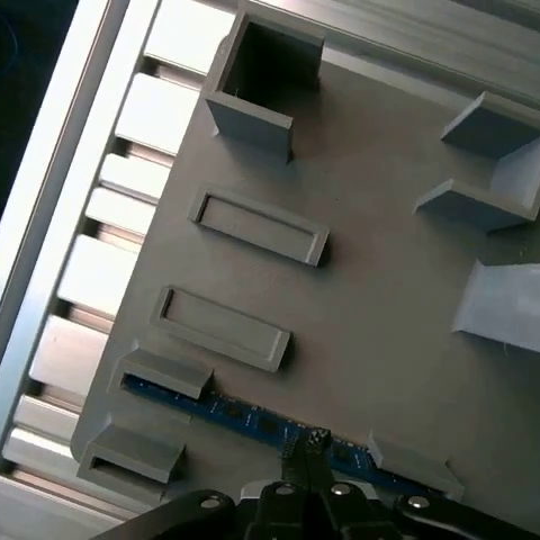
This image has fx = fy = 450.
Q: If you measured the grey holder block at pixel 270,227 with a tape, what would you get along its longest side? Round it. Answer in a sentence.
A: I'd guess 6 cm.
